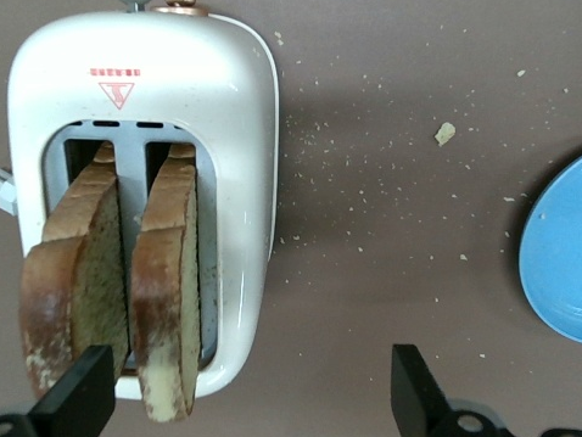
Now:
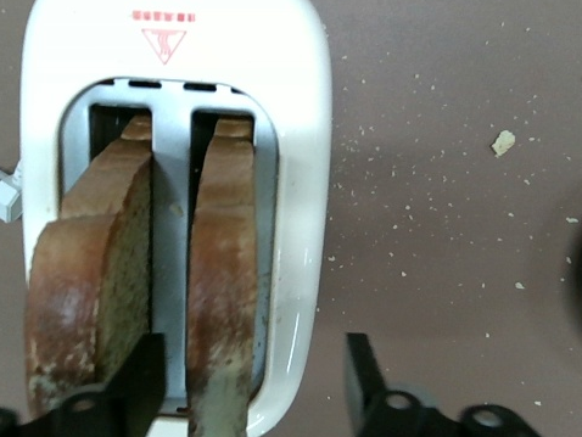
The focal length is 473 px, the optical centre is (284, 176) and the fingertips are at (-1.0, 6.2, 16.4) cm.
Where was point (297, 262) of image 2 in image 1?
[236, 258]
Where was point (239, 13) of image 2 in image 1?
[175, 67]
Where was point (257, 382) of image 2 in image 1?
[212, 350]
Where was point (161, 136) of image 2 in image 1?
[122, 163]
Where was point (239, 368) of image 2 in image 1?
[170, 348]
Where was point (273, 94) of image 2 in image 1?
[207, 129]
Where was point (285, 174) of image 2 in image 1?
[221, 191]
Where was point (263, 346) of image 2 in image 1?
[215, 322]
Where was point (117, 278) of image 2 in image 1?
[88, 282]
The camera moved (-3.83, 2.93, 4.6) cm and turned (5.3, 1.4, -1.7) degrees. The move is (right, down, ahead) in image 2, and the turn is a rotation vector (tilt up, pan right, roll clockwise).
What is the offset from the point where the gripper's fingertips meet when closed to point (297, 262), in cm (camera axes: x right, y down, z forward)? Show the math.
Match in image 1: (236, 258)
Lens distortion: small
Without the rotation = (236, 258) rotated by (-5.3, -1.4, 1.7) degrees = (220, 303)
Shift in x = 220 - 297 = -77 px
Pixels from centre = 220 - 284 = -64 px
Depth = (focal length × move right - pixels from centre × move ahead) / shift = (473 × (-3.83) - (-64) × 4.6) / (-77) = (-1811.59 - (-294.4)) / (-77) = -1517.19 / (-77) = 19.7 cm
Right of the camera = (x - centre x) × depth / focal length = (297 - 284) × 19.7 / 473 = 0.5 cm
Down from the camera = (y - centre y) × depth / focal length = (262 - 176) × 19.7 / 473 = 3.6 cm
From the fingertips = (right, down, depth) - fingertips = (0.5, 3.6, 19.7) - (-1.0, 6.2, 16.4) = (1.5, -2.6, 3.3) cm
If I closed now, would that point be between the fingertips? no
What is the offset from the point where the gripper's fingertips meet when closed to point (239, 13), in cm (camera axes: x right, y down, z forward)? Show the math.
Match in image 1: (175, 67)
Lens distortion: small
Without the rotation = (175, 67) rotated by (-5.3, -1.4, 1.7) degrees = (167, 108)
Shift in y = 108 - 13 = 95 px
Pixels from centre = 108 - 176 = -68 px
Depth = (focal length × move down - pixels from centre × move ahead) / shift = (473 × 2.93 - (-68) × 4.6) / 95 = (1385.89 - (-312.8)) / 95 = 1698.69 / 95 = 17.9 cm
Right of the camera = (x - centre x) × depth / focal length = (239 - 284) × 17.9 / 473 = -1.7 cm
Down from the camera = (y - centre y) × depth / focal length = (13 - 176) × 17.9 / 473 = -6.2 cm
From the fingertips = (right, down, depth) - fingertips = (-1.7, -6.2, 17.9) - (-1.0, 6.2, 16.4) = (-0.7, -12.4, 1.5) cm
If I closed now, would that point be between the fingertips? no
